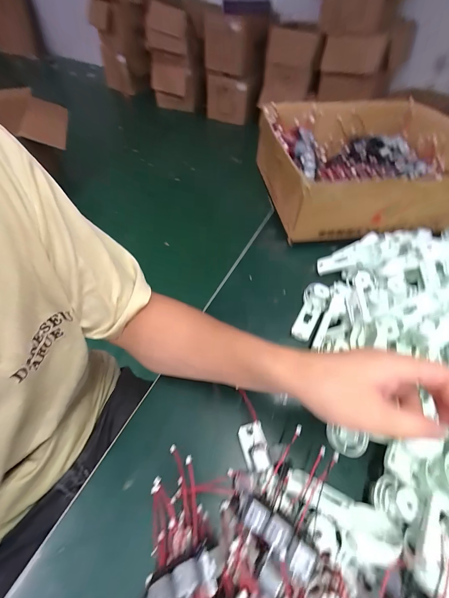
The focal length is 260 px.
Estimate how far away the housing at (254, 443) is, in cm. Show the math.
Endpoints: (247, 423), (263, 472)
True size ~ 5.5 cm
Size in pixels = sqrt((263 - 247)**2 + (472 - 423)**2) = 52 px
Distance from the camera = focal length * true size / size in pixels = 260 * 5.5 / 52 = 27.5 cm
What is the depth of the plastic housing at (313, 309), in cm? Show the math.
Endpoints: (321, 283), (300, 341)
True size ~ 8.9 cm
Size in pixels = sqrt((321 - 300)**2 + (341 - 283)**2) = 62 px
Distance from the camera = focal length * true size / size in pixels = 260 * 8.9 / 62 = 37.3 cm
